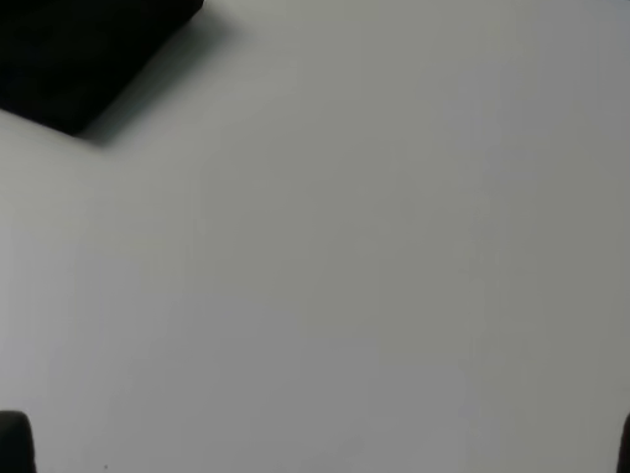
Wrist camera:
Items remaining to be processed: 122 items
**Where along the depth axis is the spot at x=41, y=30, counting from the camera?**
about 52.6 cm

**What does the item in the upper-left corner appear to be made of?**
Possibly black fabric

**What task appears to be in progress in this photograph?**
No specific task can be determined, although the open gripper appears to be positioned above a mostly bare surface.

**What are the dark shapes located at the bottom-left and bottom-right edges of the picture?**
They appear to be the tips of the gripper's fingers.

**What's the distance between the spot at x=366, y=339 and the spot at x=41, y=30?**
about 31.6 cm

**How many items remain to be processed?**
122 items

